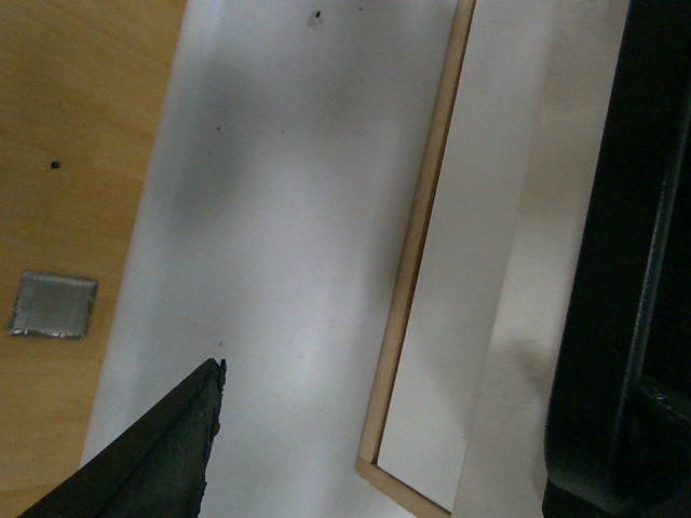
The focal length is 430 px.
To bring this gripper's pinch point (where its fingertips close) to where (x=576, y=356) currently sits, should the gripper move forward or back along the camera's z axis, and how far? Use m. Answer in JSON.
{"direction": "back", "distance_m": 0.018}

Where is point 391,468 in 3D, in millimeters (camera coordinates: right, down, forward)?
(28, 125, 262)

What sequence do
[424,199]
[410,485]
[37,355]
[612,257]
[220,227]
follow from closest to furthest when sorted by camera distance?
[612,257] < [37,355] < [220,227] < [410,485] < [424,199]

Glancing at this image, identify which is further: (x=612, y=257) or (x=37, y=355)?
(x=37, y=355)

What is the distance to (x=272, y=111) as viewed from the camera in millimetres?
214

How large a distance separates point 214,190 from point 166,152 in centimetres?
2.6

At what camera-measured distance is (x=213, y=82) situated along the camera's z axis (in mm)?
194

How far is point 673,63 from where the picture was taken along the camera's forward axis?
0.265ft

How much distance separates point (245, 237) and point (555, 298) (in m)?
0.146

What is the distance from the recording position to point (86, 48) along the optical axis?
164 mm

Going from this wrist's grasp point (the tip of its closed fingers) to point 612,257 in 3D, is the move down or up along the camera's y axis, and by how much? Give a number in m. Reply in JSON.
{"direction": "up", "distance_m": 0.024}

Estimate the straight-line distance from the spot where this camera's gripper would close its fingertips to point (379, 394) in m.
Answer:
0.191

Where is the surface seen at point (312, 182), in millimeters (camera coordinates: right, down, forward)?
(-18, -44, 234)

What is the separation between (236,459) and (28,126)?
17.5 cm

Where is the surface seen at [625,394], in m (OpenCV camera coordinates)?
(0.051, 0.024, 0.077)

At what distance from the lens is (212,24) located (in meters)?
0.192

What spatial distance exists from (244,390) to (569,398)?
172mm

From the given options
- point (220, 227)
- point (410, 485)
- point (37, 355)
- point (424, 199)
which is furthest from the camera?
point (424, 199)

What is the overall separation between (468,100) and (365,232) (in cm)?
11.0

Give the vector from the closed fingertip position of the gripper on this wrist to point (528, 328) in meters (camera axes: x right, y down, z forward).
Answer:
(0.042, -0.005, 0.016)

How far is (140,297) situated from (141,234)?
0.027m

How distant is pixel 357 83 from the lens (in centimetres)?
24.6

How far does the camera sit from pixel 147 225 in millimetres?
182

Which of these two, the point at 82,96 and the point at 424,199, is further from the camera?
the point at 424,199

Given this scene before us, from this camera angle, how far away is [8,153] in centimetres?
15.3

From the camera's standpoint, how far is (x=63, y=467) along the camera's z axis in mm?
173

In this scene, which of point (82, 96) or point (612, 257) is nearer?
point (612, 257)
